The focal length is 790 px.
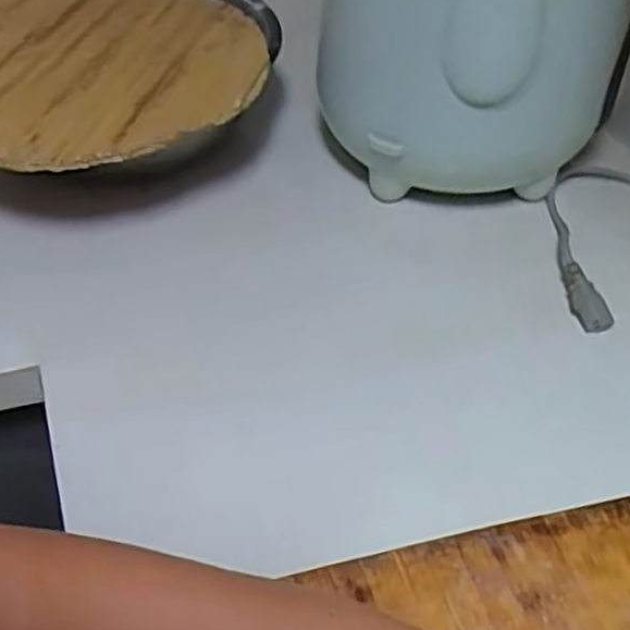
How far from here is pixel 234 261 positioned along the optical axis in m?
0.68

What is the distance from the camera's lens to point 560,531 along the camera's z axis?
459 millimetres

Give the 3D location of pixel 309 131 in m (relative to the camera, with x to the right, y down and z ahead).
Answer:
(-0.006, -0.177, 0.808)

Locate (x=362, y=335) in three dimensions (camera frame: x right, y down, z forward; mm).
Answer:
(38, 19, 644)

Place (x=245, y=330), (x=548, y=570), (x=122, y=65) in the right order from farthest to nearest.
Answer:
1. (x=122, y=65)
2. (x=245, y=330)
3. (x=548, y=570)

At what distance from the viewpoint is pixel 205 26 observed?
0.77 m

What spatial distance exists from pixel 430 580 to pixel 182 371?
0.29m

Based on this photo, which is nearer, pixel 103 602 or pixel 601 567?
pixel 103 602

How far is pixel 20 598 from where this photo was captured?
0.31 m

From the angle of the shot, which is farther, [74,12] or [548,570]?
[74,12]

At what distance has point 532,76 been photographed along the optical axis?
2.070 ft

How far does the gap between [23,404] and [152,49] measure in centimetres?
35.6

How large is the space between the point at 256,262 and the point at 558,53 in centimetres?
27.8

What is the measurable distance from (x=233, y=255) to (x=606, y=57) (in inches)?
12.93

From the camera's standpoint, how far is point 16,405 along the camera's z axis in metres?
0.59

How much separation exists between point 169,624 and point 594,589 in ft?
0.80

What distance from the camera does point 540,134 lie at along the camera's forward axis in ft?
2.24

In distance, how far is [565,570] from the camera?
438 millimetres

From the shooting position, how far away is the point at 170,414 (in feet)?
2.08

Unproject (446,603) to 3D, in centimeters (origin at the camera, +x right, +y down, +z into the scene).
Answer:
(7.3, 16.1, 42.6)

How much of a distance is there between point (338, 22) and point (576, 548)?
476 millimetres

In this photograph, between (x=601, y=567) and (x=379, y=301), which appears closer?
(x=601, y=567)

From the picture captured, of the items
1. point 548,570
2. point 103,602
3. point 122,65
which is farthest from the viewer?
point 122,65
